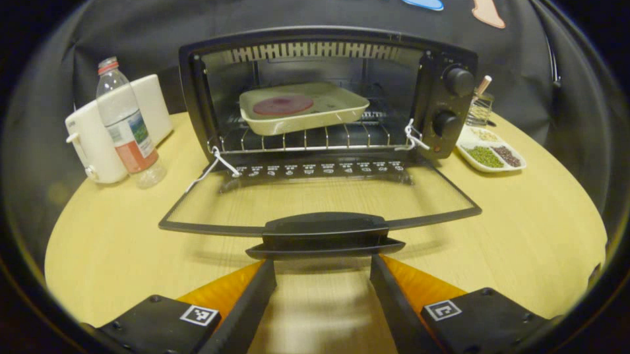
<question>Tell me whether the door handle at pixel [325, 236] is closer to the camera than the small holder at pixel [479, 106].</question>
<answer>Yep.</answer>
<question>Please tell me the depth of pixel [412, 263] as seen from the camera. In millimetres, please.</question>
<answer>178 mm.</answer>
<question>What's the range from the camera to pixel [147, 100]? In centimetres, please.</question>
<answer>31.6 cm.</answer>
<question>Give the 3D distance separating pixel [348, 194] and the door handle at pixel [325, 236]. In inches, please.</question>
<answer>5.4 in.</answer>
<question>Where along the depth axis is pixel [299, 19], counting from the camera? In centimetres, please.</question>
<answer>39.4 cm.</answer>
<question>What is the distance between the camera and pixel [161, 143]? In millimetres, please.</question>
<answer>402 mm.</answer>
